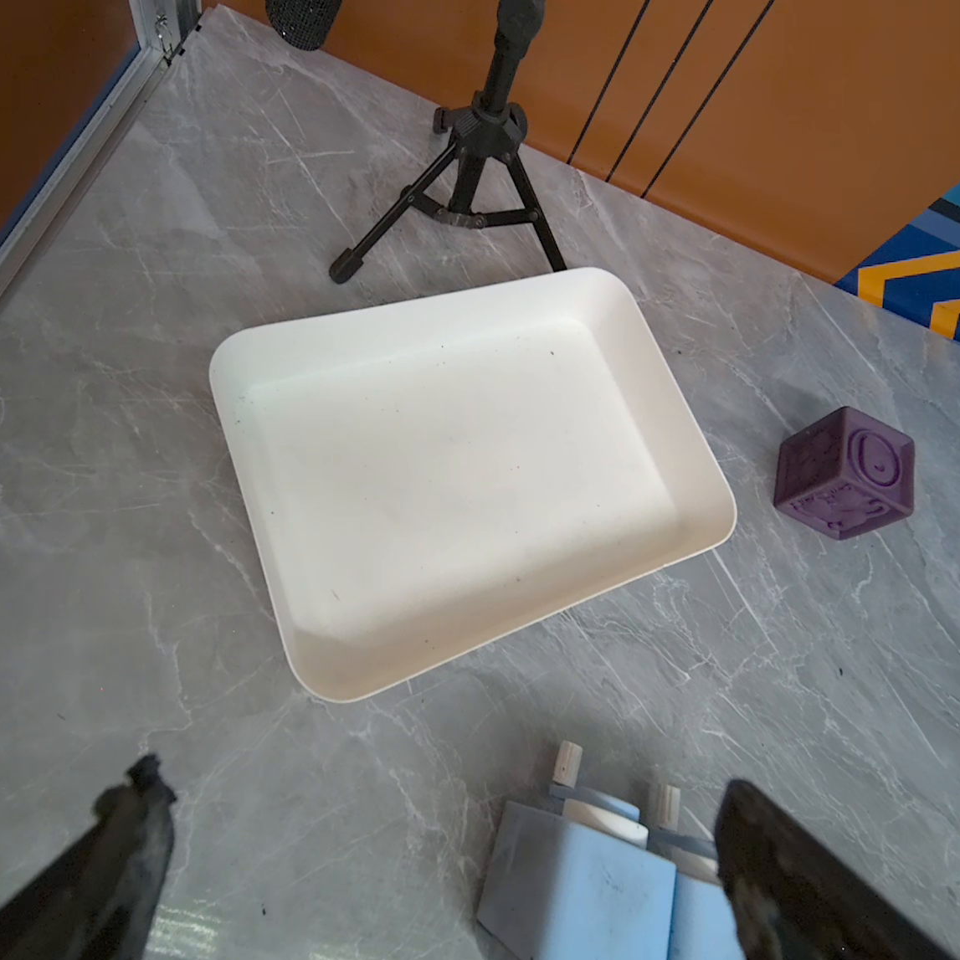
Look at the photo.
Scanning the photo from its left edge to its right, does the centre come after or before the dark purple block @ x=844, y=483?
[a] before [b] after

a

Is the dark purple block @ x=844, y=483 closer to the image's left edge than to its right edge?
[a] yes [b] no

b

